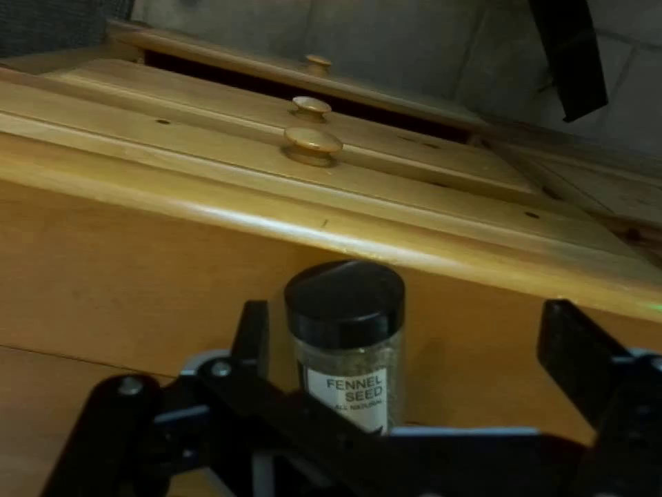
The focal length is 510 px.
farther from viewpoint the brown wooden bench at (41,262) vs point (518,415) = point (518,415)
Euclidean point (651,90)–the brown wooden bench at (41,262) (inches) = 43.2
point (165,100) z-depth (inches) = 18.4
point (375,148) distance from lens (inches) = 20.3
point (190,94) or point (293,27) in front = point (190,94)
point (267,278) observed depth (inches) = 8.4
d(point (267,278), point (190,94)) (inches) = 14.5
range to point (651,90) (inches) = 38.4
